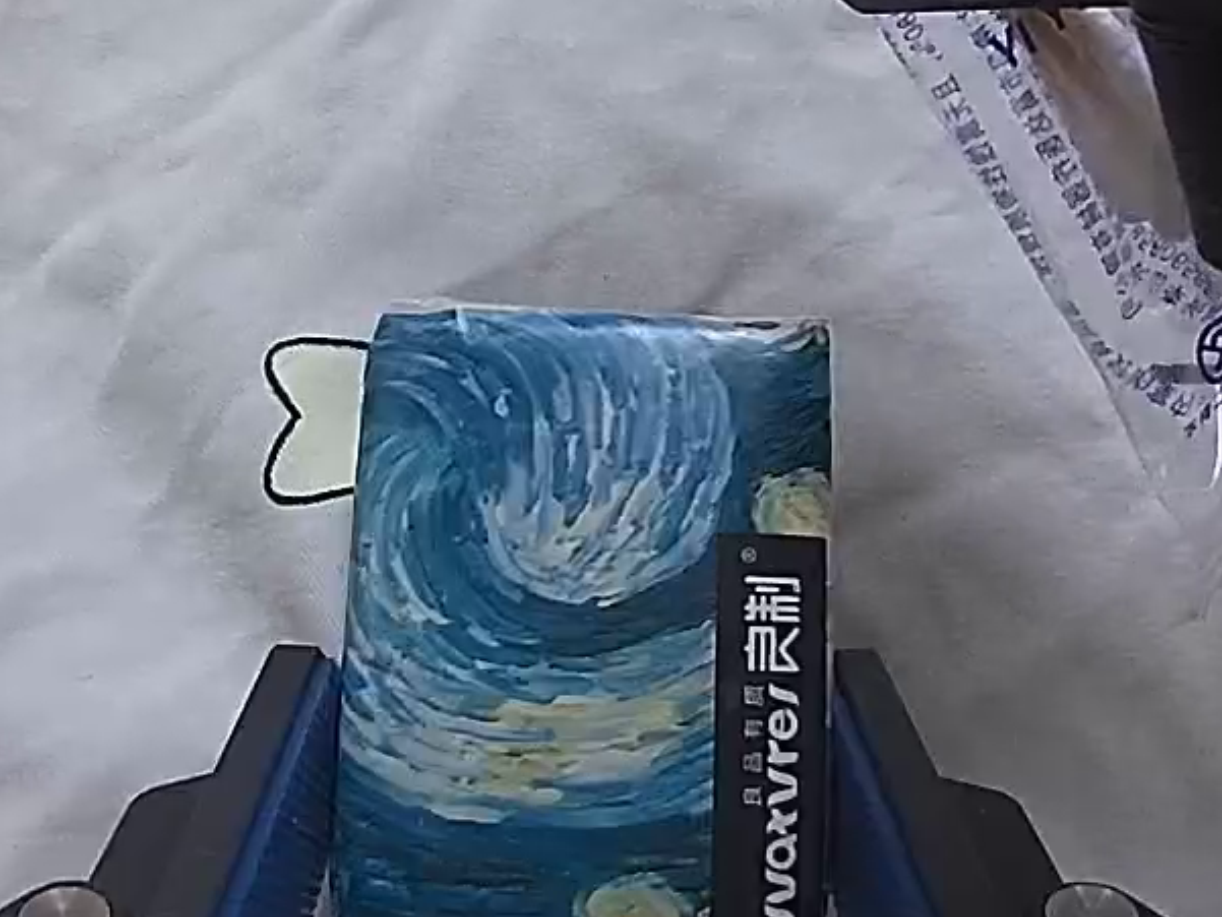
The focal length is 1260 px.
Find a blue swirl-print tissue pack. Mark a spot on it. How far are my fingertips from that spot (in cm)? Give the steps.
Where the fingertips would meet: at (567, 685), depth ≈ 13.1 cm
Blue swirl-print tissue pack: at (578, 737), depth ≈ 10.6 cm
Forward = object depth − fingertip depth = 10.6 − 13.1 = -2.5 cm
Right of the fingertips ≈ 0.1 cm
Down from the fingertips ≈ -0.2 cm
Straight-line distance = √(forward² + right² + down²) = √((-2.5)² + 0.1² + (-0.2)²) = 2.5 cm
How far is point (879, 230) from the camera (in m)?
0.167
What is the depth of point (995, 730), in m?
0.145
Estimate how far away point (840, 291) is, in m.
0.163
